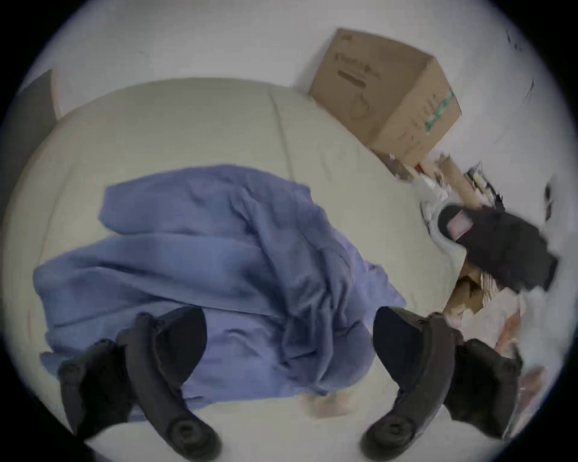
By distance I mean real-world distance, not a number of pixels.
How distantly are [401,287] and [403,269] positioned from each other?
45 millimetres

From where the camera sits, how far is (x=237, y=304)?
0.482ft

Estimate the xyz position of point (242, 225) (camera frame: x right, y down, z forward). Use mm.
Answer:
(-54, -7, 193)

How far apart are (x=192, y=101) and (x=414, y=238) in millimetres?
748

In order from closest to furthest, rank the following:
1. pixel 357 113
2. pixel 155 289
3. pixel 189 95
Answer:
pixel 155 289
pixel 189 95
pixel 357 113

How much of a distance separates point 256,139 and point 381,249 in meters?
0.347

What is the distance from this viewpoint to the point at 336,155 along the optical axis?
0.426 meters

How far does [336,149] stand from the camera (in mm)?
445

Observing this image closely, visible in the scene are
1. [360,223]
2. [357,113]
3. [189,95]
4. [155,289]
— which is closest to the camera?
[155,289]

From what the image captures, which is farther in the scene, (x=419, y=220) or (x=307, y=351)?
(x=419, y=220)

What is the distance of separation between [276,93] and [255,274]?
2.557 ft

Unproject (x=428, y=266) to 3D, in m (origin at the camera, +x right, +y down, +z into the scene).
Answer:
(0.368, 0.092, 0.351)

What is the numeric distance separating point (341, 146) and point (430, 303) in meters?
0.508

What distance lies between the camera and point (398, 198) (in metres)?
0.457

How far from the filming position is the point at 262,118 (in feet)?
1.314

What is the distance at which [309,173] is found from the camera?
1.086 ft

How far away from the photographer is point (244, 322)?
0.471 ft

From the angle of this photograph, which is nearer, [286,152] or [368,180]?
[286,152]

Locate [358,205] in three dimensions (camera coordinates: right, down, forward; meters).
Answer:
(0.146, -0.056, 0.341)

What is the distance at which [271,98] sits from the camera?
1.753 feet

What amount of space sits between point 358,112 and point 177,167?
2.350 ft

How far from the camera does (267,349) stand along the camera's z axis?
5.37 inches

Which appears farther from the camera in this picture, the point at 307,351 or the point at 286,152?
the point at 286,152
